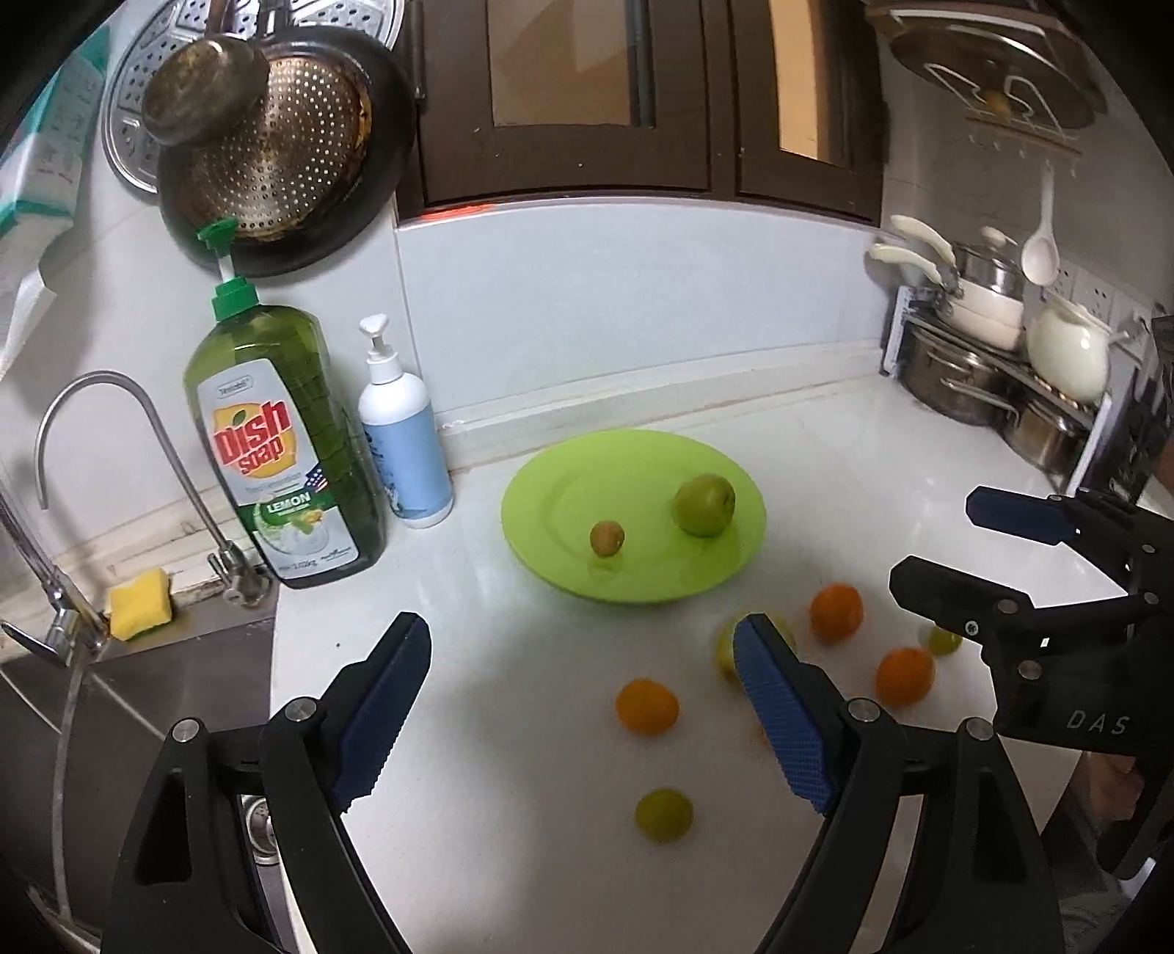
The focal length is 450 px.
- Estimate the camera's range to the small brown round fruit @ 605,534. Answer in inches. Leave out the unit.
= 13.3
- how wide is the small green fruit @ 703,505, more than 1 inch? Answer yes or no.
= yes
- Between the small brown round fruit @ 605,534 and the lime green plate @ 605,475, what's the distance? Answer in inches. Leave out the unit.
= 4.2
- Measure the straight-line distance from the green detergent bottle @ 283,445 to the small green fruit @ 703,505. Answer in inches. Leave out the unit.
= 12.1
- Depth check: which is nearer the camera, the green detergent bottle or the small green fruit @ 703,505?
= green detergent bottle
